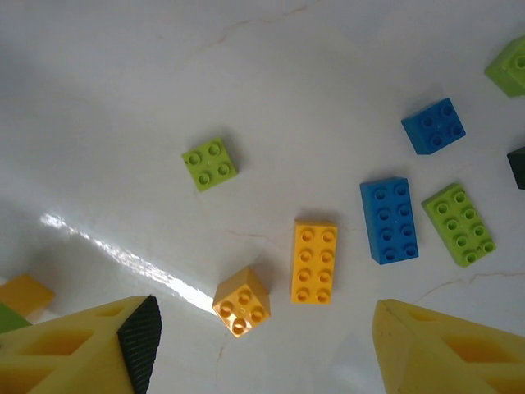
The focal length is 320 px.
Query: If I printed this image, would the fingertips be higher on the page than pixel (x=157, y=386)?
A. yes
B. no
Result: A
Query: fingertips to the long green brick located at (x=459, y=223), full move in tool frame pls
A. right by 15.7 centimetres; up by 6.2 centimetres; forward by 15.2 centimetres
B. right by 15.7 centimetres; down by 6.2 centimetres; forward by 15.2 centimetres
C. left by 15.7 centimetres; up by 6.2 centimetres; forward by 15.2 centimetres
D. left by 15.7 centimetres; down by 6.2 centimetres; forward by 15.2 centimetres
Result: B
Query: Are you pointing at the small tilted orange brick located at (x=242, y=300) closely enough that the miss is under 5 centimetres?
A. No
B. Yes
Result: A
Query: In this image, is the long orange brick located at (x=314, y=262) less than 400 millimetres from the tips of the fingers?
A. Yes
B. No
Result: A
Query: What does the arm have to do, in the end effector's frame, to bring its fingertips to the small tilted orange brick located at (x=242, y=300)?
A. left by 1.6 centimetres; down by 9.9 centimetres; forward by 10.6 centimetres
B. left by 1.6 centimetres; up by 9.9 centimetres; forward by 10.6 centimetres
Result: A
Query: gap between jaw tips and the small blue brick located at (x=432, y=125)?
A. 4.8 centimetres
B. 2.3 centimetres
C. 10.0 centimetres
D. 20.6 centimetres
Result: D
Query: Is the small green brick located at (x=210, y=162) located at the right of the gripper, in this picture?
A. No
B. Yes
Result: A
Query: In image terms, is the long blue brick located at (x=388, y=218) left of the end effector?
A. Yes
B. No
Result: B
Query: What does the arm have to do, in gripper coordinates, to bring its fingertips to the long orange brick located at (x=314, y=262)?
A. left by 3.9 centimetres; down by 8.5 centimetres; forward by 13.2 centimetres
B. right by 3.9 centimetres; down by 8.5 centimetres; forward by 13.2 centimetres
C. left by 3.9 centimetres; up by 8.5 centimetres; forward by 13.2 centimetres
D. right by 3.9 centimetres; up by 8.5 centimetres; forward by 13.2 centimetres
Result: B
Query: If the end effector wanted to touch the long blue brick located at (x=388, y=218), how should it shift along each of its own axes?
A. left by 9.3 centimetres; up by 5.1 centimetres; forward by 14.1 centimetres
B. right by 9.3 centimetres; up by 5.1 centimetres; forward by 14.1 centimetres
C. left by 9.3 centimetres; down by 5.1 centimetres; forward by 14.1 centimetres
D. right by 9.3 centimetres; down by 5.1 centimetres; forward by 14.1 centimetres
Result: D
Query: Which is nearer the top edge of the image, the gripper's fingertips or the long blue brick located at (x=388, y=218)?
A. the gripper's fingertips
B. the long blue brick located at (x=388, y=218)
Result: B
